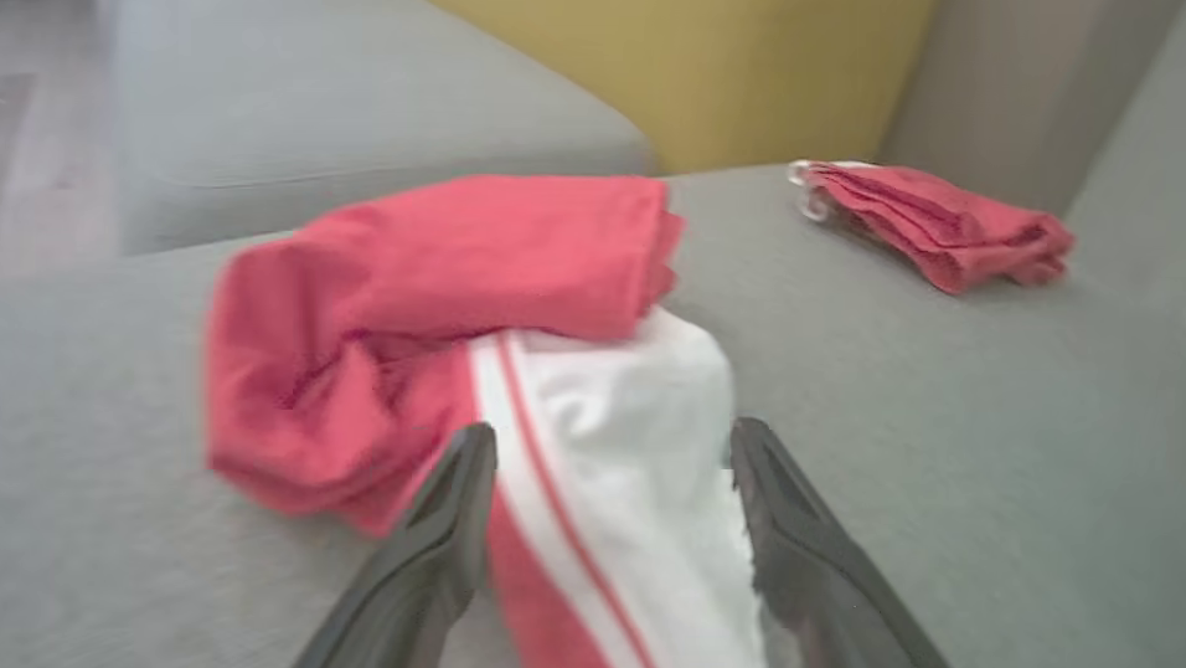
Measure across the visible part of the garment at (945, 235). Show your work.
Real span ≈ 20.4 cm
Opposite edges: (806, 187), (1060, 275)
Span in the image = sqrt((1060 - 806)^2 + (275 - 187)^2) = 269 px
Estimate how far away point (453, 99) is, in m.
0.664
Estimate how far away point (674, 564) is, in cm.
16.6
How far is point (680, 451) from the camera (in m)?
0.205
